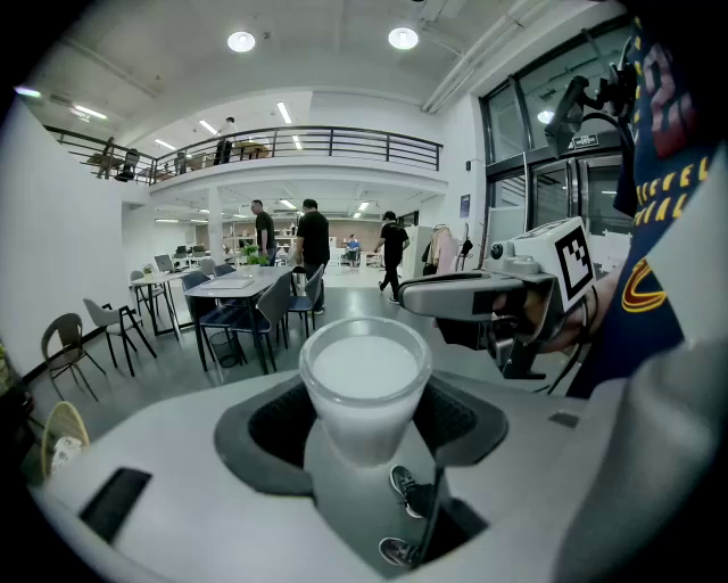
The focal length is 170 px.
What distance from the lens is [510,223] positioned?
239.8 centimetres

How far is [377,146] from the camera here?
3.279 metres

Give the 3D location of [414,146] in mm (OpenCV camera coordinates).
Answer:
(1215, -3413, 3386)

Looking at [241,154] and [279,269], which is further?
[241,154]

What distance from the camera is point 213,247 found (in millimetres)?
3162

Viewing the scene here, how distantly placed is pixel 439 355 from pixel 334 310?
5.660 feet

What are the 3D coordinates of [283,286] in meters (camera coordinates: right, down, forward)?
(-0.630, -0.007, 1.273)

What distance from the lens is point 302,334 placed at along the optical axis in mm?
1986

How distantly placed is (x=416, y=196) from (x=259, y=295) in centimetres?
516.3

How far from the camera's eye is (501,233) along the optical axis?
103.21 inches

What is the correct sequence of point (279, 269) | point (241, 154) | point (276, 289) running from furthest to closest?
point (241, 154) → point (279, 269) → point (276, 289)

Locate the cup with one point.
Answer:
(362, 382)

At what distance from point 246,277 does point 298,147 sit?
11.535ft

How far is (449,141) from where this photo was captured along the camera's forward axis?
10.211 feet

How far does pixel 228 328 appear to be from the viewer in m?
1.167

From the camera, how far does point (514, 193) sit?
7.747 feet

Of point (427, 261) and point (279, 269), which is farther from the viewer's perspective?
point (427, 261)

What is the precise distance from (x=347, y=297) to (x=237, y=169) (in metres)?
3.711
